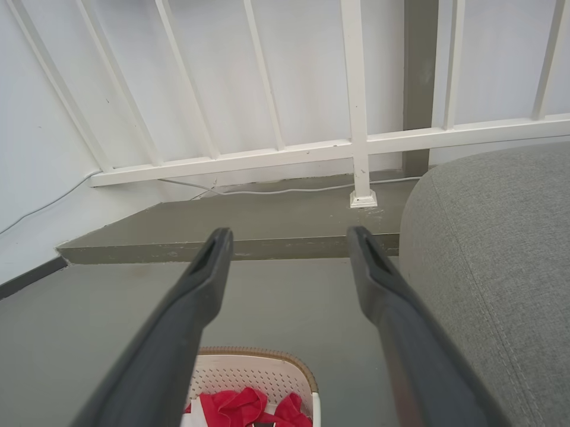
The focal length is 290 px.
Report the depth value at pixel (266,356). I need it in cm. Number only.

42.7

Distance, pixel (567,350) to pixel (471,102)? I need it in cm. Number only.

80.4

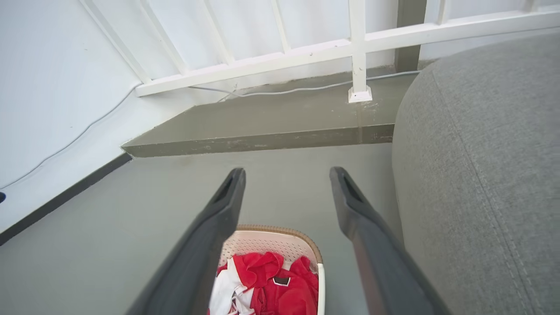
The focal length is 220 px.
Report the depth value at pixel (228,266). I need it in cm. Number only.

47.6

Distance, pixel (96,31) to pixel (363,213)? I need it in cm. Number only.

100.4

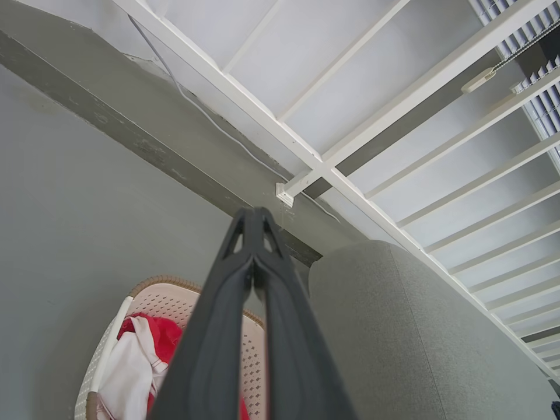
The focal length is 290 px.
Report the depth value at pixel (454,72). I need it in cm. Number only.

69.6

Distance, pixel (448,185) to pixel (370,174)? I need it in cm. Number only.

27.6

